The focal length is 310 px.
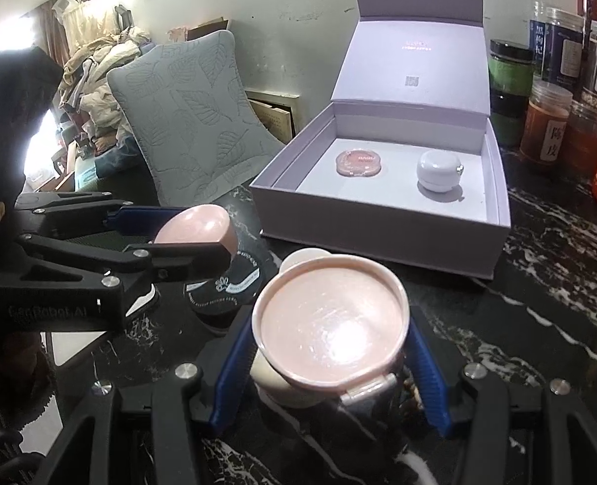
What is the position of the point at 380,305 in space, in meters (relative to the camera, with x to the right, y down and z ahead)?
(0.031, 0.025, 0.112)

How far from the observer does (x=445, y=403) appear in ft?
0.222

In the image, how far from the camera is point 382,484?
0.136 m

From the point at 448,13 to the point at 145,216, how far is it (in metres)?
0.546

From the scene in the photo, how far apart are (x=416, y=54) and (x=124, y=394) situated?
0.504 metres

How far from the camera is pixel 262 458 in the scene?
6.33 inches

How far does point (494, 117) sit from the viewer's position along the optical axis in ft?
1.159

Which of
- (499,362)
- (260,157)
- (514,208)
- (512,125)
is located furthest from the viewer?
(260,157)

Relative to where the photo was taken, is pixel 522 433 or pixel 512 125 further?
pixel 512 125

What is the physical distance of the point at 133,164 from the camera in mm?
853

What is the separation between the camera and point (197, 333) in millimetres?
240

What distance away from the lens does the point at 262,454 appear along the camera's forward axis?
16.3cm

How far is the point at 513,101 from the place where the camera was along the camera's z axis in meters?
0.318

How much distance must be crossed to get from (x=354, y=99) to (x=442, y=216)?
263mm

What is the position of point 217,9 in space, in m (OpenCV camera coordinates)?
(-0.366, -0.947, 0.955)

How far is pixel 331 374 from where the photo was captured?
0.316 ft

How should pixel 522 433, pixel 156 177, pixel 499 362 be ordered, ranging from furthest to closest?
pixel 156 177 → pixel 499 362 → pixel 522 433

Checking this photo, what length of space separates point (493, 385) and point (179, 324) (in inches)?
9.66

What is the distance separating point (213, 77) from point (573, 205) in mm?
982

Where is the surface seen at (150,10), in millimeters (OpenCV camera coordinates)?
(-1085, -1569, 1467)

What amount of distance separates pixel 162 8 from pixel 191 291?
1980 mm

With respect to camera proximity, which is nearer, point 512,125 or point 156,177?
point 512,125

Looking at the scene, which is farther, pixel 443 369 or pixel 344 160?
pixel 344 160
